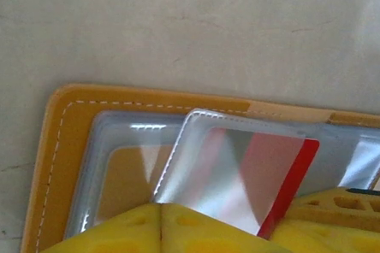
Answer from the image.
How far do the arm's fingertips sit from the holder at x=55, y=163, in cm? Leave out the unit. 3.4
aim check on the red credit card at x=299, y=175, tolerance 2.2 cm no
From the fingertips, how far forward (along the gripper axis) is the red credit card at x=299, y=175, in cm? Leave out the unit. 2.9
